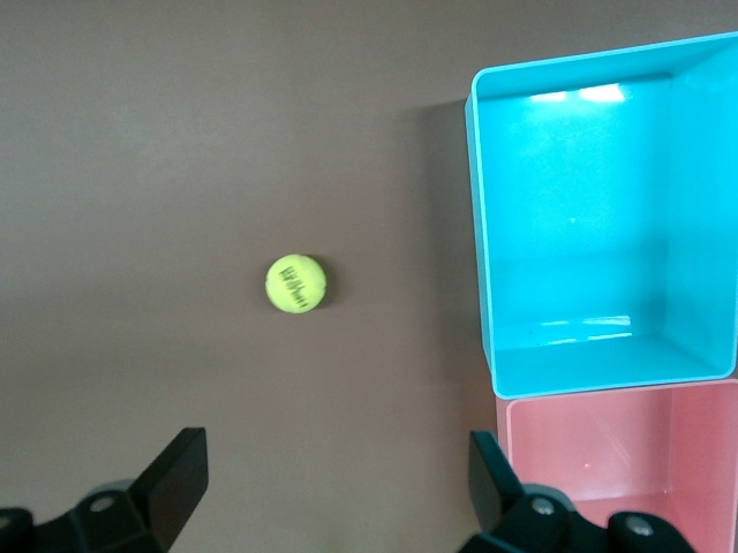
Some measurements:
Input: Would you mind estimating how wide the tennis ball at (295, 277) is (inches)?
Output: Maybe 2.6 inches.
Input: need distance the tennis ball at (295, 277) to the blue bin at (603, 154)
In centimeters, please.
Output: roughly 36.9 centimeters
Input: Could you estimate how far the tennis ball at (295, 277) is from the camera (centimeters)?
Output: I'd estimate 48.9 centimeters.
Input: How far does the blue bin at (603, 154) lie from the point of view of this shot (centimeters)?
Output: About 49.5 centimeters from the camera.
